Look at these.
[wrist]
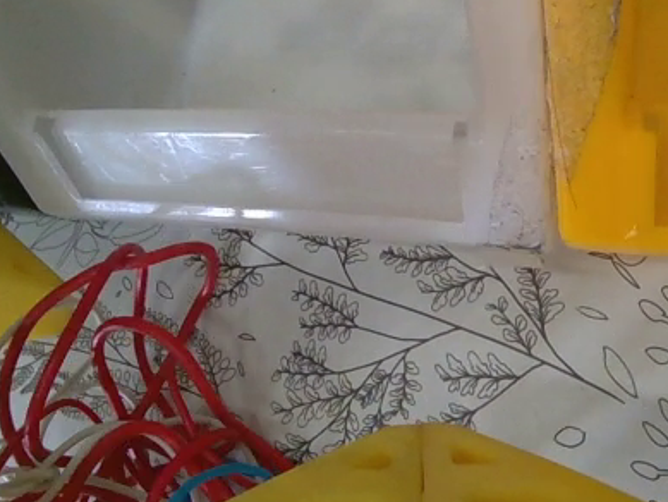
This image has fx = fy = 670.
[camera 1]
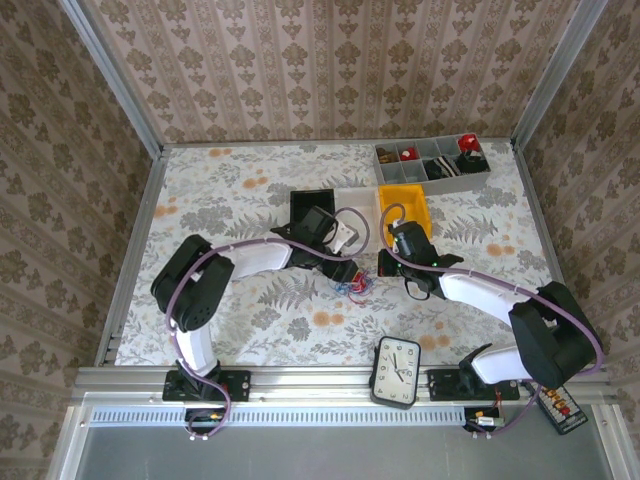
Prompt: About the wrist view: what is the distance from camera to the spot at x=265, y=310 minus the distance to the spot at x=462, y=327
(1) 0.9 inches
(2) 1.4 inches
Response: 1

